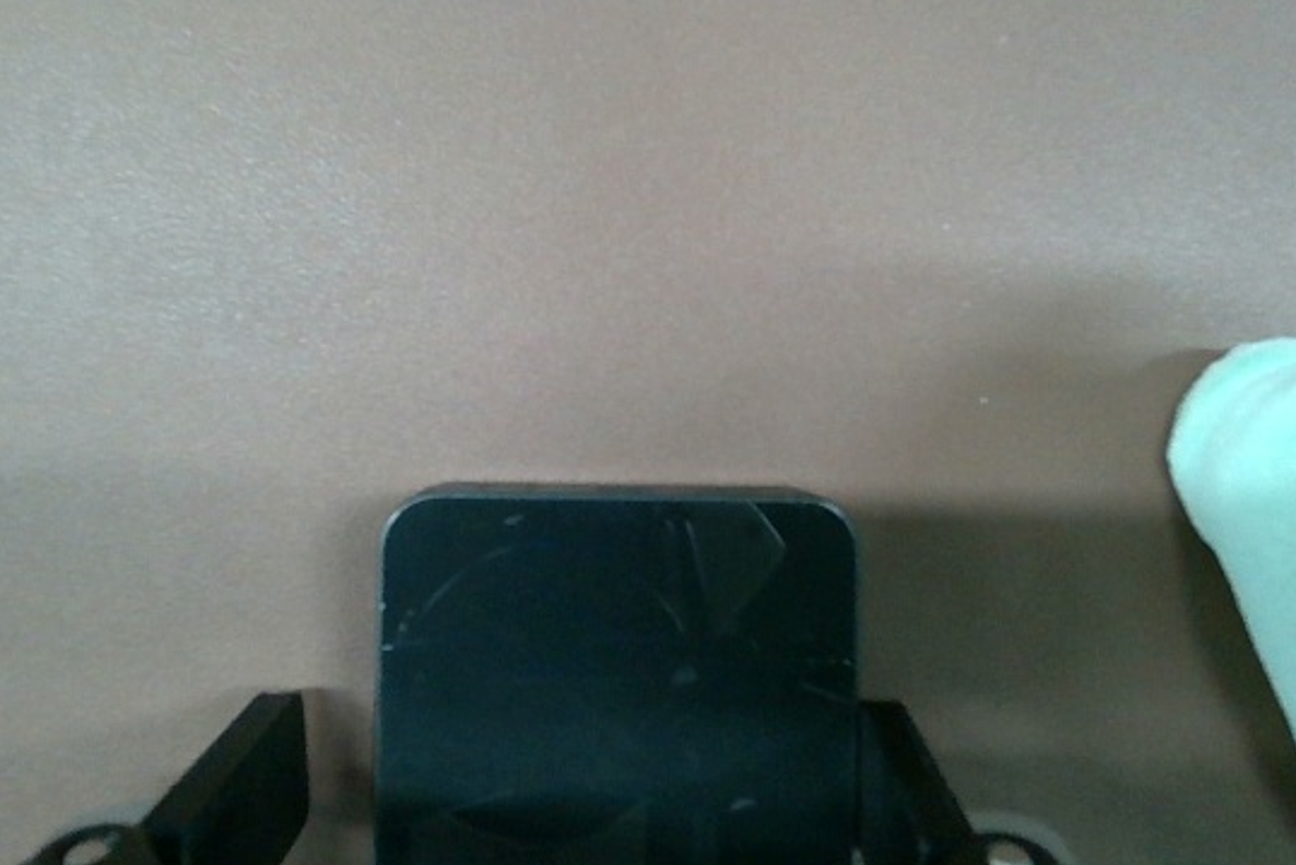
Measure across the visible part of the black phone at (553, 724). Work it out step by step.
Real size ≈ 6.7 cm
Opposite edges: (379, 724), (856, 724)
Size in the image = 856 − 379 = 477 px
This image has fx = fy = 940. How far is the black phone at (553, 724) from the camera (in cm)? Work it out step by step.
Depth = focal length × real size ÷ size in the image = 940 × 6.7 ÷ 477 = 13.2 cm
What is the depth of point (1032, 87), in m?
0.159
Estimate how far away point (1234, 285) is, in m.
0.161
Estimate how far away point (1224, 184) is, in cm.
16.2
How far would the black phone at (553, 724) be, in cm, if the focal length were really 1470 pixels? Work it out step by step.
Depth = focal length × real size ÷ size in the image = 1470 × 6.7 ÷ 477 = 20.6 cm
